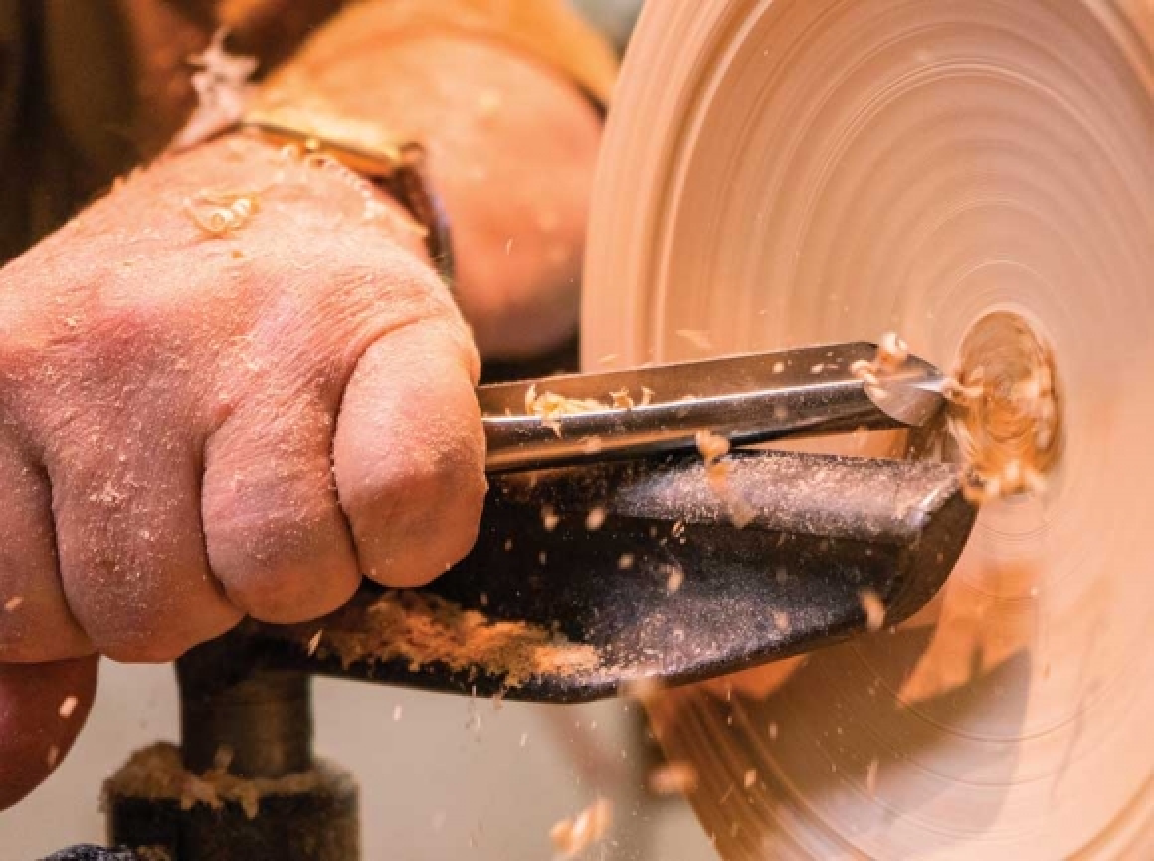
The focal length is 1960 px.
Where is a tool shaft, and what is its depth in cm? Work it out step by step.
Position in the image: (697, 406)
Opposite edges: (486, 426), (940, 374)
Size in pixels = √((940 − 486)² + (426 − 374)²) = 457 px
True size ≈ 9.5 cm
Depth = focal length × true size / size in pixels = 1960 × 9.5 / 457 = 40.7 cm
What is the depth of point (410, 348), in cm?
39.9
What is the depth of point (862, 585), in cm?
38.7
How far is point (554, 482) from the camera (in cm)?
42.5
